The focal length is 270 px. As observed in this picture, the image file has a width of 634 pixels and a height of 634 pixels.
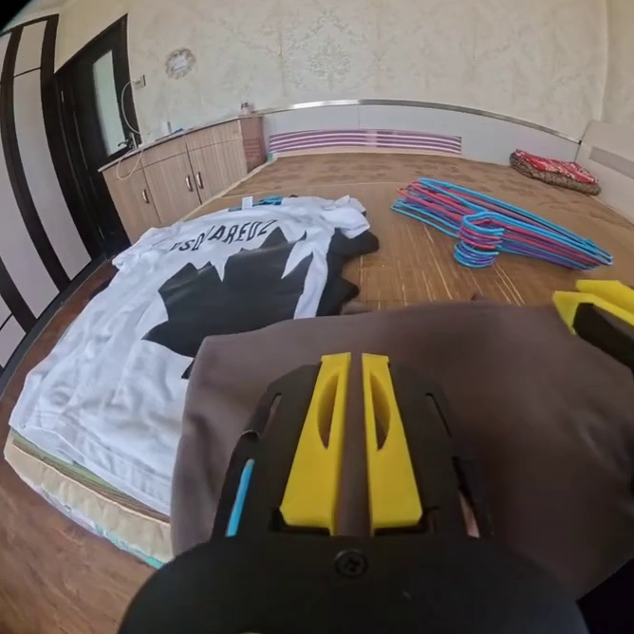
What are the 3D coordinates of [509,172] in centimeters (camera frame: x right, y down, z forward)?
(112.8, -95.0, 126.5)

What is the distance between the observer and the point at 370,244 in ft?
1.484

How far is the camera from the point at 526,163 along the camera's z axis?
47.98 inches

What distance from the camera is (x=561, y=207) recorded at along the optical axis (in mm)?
773

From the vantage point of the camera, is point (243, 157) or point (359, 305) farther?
point (243, 157)

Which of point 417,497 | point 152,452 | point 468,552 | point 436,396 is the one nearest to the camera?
point 468,552

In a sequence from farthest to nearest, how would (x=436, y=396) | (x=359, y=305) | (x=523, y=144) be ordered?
(x=523, y=144) → (x=359, y=305) → (x=436, y=396)

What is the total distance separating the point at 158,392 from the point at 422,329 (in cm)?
28.7

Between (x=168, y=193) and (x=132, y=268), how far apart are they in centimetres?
135.1

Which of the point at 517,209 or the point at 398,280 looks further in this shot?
the point at 517,209

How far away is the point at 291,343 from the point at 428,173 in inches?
46.59

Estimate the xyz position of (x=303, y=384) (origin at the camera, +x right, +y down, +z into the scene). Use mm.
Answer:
(-6, 25, 100)

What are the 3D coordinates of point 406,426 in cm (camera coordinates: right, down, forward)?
(2.8, 3.5, 7.8)

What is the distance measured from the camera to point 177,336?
33.5 cm

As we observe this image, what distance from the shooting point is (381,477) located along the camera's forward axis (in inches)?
2.47

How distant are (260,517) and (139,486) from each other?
22.8cm

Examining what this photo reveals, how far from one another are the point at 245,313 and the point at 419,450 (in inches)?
12.35

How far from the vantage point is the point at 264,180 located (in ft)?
3.813

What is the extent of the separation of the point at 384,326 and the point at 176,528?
239mm

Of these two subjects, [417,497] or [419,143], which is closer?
[417,497]

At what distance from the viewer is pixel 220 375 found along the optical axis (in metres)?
0.227

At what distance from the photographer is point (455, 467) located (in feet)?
0.204

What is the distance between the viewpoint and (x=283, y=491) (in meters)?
0.063
